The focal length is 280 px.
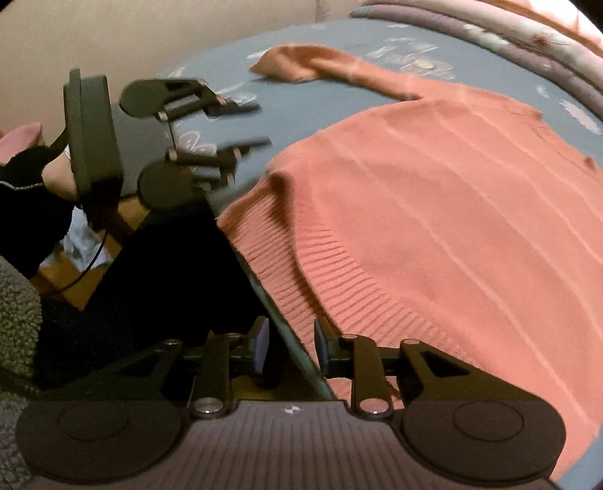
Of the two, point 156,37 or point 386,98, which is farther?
point 156,37

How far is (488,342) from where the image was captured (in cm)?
18.1

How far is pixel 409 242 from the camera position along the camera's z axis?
0.801ft

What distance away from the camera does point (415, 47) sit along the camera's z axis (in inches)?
22.63

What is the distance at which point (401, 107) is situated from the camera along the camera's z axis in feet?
1.194

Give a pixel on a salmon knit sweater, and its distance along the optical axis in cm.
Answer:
(433,225), 24.9 cm

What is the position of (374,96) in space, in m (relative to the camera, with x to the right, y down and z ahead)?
(0.143, -0.283, 0.413)

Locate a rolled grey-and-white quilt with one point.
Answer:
[490, 34]

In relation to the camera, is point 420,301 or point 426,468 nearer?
point 426,468

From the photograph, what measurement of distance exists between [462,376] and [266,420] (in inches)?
2.10

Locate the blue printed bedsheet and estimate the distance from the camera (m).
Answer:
(301,105), 0.428 m

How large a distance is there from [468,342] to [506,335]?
0.040 meters

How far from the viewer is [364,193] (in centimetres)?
28.6

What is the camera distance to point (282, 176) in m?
0.291

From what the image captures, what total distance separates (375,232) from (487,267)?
11.5cm

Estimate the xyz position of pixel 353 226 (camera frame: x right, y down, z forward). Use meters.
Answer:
(0.060, -0.032, 0.266)

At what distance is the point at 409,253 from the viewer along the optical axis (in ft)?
0.784

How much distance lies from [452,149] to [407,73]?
1.008 ft

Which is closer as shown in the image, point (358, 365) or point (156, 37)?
point (358, 365)

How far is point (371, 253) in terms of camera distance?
0.246 metres
